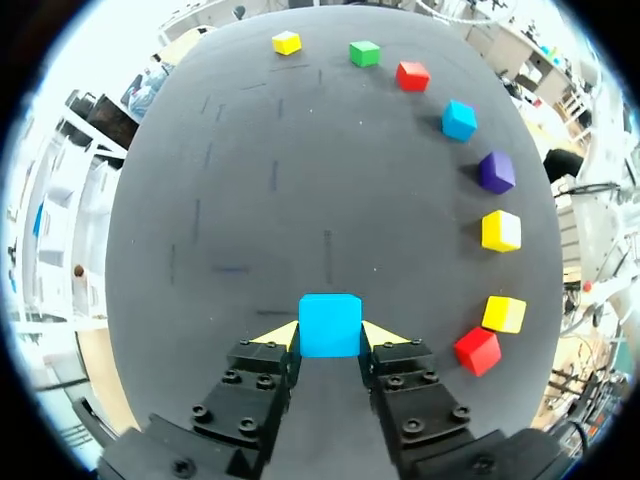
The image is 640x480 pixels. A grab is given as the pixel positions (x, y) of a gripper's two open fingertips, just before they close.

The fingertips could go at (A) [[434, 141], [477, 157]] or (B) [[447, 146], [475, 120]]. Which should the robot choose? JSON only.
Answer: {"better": "B", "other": "misses"}

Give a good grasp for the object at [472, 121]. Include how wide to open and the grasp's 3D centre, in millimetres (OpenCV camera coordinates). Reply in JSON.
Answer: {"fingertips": [[435, 113], [473, 137]], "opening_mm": 53, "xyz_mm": [142, -134, 179]}

